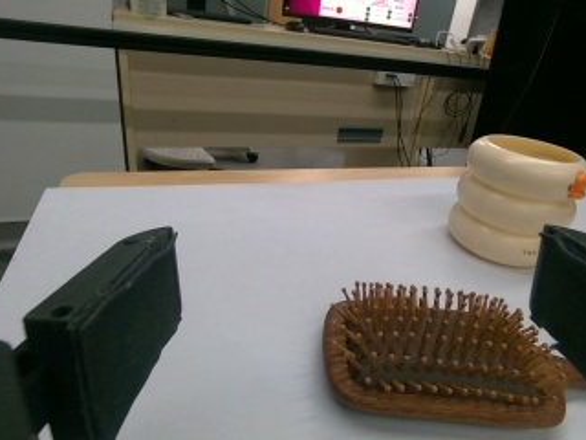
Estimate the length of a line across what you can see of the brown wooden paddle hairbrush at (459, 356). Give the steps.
True size: about 12.8 cm
Endpoints: (324, 342), (555, 366)
Apparent size = sqrt((555 - 324)^2 + (366 - 342)^2) = 232 px
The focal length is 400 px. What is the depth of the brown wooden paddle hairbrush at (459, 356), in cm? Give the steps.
Distance from the camera = focal length * true size / apparent size = 400 * 12.8 / 232 = 22.1 cm
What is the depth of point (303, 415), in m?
0.199
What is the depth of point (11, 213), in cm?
131.6
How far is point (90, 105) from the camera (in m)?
1.251
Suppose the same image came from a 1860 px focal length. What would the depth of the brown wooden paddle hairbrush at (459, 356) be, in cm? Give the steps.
Distance from the camera = focal length * true size / apparent size = 1860 * 12.8 / 232 = 102.6 cm
